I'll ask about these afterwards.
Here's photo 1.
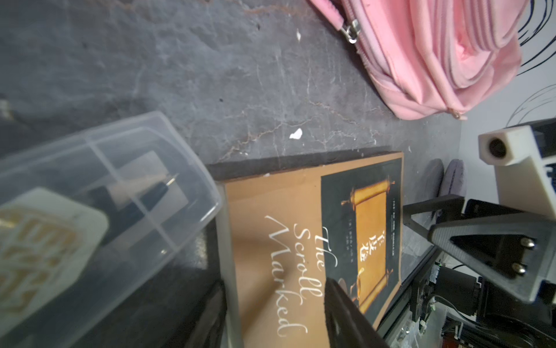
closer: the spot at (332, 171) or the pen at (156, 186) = pen at (156, 186)
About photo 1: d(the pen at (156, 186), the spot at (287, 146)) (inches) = 3
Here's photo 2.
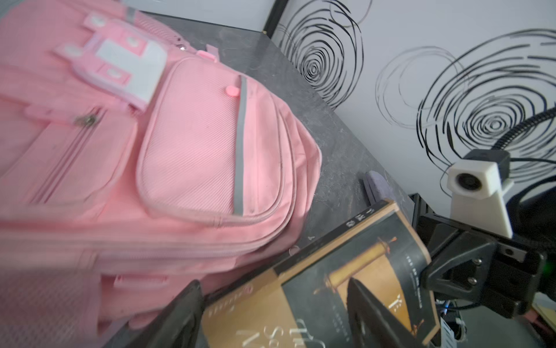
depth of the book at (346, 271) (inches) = 6
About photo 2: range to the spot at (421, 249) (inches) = 7
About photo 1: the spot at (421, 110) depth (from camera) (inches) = 8
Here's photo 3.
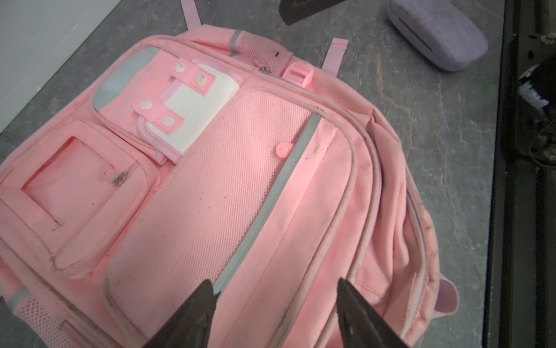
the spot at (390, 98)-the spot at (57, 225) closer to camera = spot at (57, 225)
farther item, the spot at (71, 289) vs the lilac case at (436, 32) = lilac case at (436, 32)
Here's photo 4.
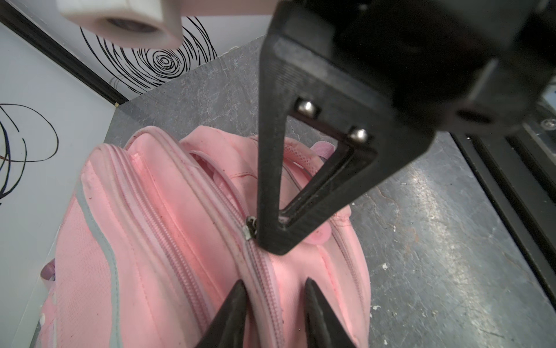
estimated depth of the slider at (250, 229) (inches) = 4
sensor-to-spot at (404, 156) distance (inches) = 3
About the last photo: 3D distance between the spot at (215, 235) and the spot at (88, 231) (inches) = 4
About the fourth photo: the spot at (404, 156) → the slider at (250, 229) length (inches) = 3
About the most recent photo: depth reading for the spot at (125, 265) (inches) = 4
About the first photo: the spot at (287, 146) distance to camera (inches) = 5
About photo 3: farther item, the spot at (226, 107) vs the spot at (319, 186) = spot at (226, 107)
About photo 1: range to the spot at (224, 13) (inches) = 3
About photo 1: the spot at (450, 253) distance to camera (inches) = 7
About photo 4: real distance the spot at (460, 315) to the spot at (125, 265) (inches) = 11
